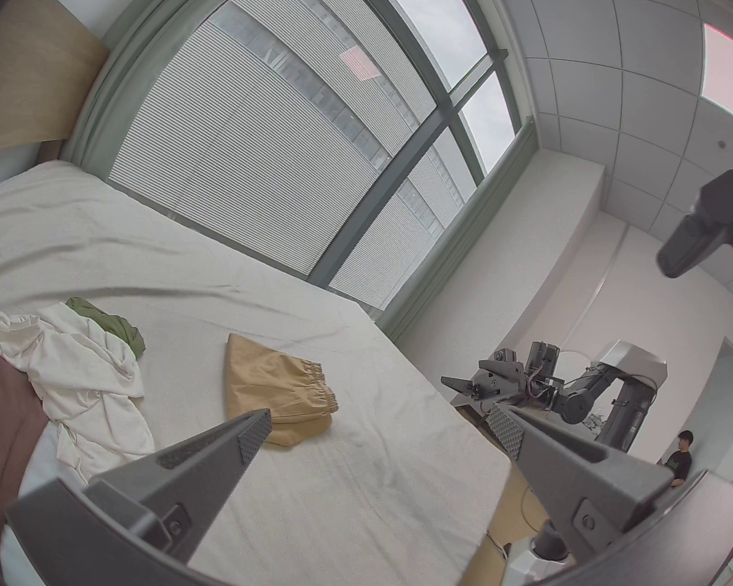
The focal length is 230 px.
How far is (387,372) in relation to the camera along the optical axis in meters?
1.01

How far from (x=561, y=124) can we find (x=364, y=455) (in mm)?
2900

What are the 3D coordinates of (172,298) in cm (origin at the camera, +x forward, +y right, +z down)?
(49.4, -48.8, 1.3)

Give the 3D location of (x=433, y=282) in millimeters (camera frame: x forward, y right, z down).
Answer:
(2055, 602, -92)

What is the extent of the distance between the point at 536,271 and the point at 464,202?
2.927 ft

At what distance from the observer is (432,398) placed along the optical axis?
3.451 ft

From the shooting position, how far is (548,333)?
2079 millimetres

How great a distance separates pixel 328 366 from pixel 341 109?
1349 mm

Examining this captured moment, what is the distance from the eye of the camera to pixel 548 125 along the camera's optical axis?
1618 millimetres

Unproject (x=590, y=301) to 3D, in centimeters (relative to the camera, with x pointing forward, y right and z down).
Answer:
(188.1, 237.5, 9.3)

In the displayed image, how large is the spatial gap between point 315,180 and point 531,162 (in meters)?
2.29

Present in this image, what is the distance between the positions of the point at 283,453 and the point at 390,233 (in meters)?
1.56

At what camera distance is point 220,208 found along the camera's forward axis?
106.0 cm

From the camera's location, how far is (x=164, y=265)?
1.851 feet

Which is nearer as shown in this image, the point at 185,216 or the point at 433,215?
the point at 185,216

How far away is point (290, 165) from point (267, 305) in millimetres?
817

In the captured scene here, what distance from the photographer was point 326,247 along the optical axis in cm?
158.0

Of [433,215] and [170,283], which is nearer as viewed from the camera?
[170,283]

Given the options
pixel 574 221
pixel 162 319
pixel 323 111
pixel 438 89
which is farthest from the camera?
pixel 574 221

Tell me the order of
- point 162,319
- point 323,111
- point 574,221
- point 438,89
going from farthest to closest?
point 574,221 > point 438,89 > point 323,111 > point 162,319

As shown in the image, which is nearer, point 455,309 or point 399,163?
point 399,163

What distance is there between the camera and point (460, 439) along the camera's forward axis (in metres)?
0.82

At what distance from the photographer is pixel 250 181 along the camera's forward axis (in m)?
1.09
